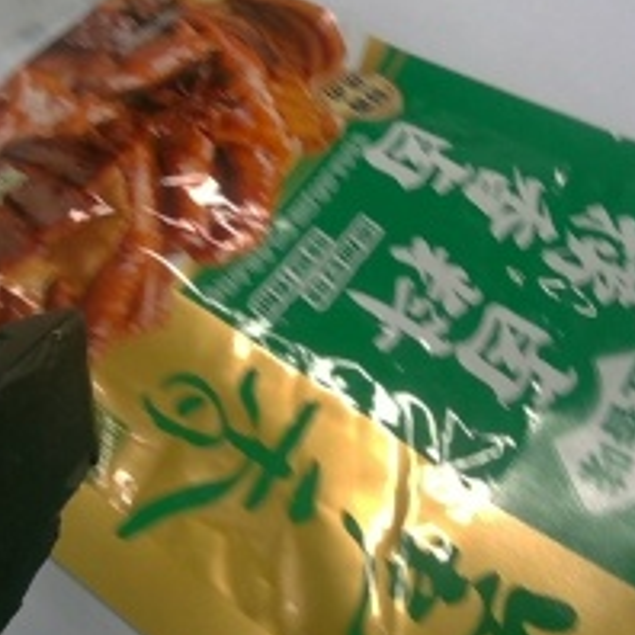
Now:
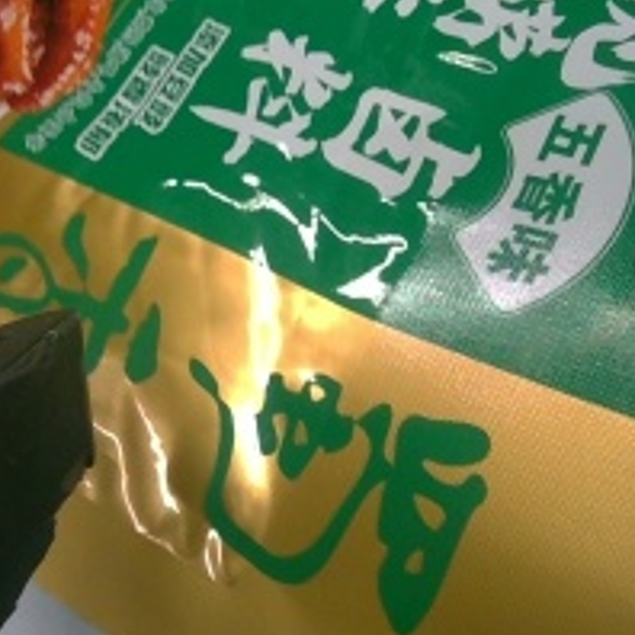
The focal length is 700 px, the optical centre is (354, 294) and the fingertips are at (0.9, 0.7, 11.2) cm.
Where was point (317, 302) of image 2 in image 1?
[445, 479]
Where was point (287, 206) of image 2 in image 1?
[424, 395]
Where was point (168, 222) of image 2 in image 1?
[329, 391]
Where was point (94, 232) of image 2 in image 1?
[266, 387]
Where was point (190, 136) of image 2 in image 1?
[347, 317]
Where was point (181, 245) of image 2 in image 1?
[338, 412]
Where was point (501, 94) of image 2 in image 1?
[595, 332]
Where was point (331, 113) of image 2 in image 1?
[462, 321]
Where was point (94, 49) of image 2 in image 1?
[266, 221]
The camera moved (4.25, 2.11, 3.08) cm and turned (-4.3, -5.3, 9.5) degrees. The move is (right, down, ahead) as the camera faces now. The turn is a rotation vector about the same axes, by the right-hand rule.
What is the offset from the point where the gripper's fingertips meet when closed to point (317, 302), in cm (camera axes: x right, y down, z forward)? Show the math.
Match in image 1: (445, 479)
Lens distortion: small
Without the rotation = (445, 479) rotated by (4.3, 5.3, -9.5) degrees = (535, 404)
Shift in x = 535 - 317 = 218 px
Pixels from centre = 535 - 354 = 181 px
Depth = (focal length * move right - pixels from centre * move ahead) / shift = (700 * 4.25 - 181 * 3.08) / 218 = (2975 - 557.48) / 218 = 2417.52 / 218 = 11.1 cm
Right of the camera = (x - centre x) * depth / focal length = (317 - 354) * 11.1 / 700 = -0.6 cm
Down from the camera = (y - centre y) * depth / focal length = (302 - 294) * 11.1 / 700 = 0.1 cm
Offset = (right, down, depth) - fingertips = (-0.6, 0.1, 11.1) - (0.9, 0.7, 11.2) = (-1.5, -0.6, -0.1) cm
Between the fingers? yes
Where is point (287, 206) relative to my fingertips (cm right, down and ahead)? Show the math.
Match in image 1: (424, 395)
Lens distortion: small
Without the rotation = (424, 395) rotated by (4.3, 5.3, -9.5) degrees = (501, 325)
Shift in x = 501 - 287 = 214 px
Pixels from centre = 501 - 354 = 147 px
Depth = (focal length * move right - pixels from centre * move ahead) / shift = (700 * 4.25 - 147 * 3.08) / 214 = (2975 - 452.76) / 214 = 2522.24 / 214 = 11.8 cm
Right of the camera = (x - centre x) * depth / focal length = (287 - 354) * 11.8 / 700 = -1.1 cm
Down from the camera = (y - centre y) * depth / focal length = (206 - 294) * 11.8 / 700 = -1.5 cm
Offset = (right, down, depth) - fingertips = (-1.1, -1.5, 11.8) - (0.9, 0.7, 11.2) = (-2.0, -2.2, 0.6) cm
Between the fingers? no
